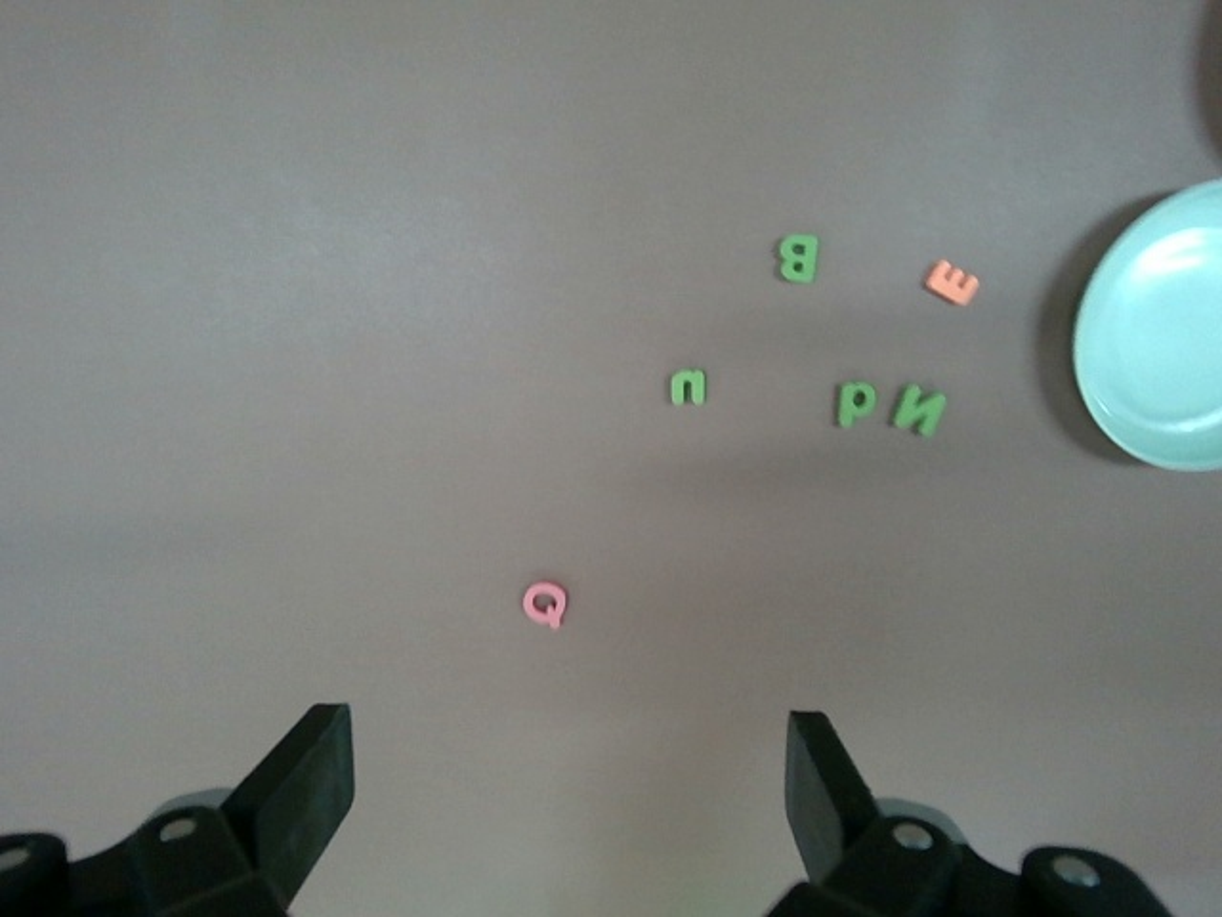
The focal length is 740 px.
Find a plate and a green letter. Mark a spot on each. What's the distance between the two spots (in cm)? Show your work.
Plate: at (1148, 335), depth ≈ 53.3 cm
Green letter: at (919, 411), depth ≈ 54.2 cm
Offset in the image plane ≈ 17.3 cm
Depth offset = 54.2 - 53.3 = 0.9 cm
Distance = sqrt(offset in the image plane^2 + depth offset^2) = sqrt(17.3^2 + 0.9^2) = 17.3 cm
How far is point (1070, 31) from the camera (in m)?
0.491
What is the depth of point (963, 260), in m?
0.523
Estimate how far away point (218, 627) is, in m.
0.576
